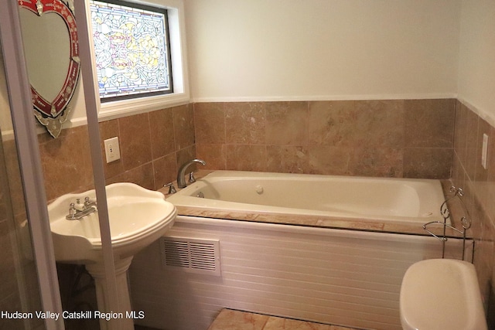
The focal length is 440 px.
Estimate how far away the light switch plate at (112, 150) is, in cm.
241.4
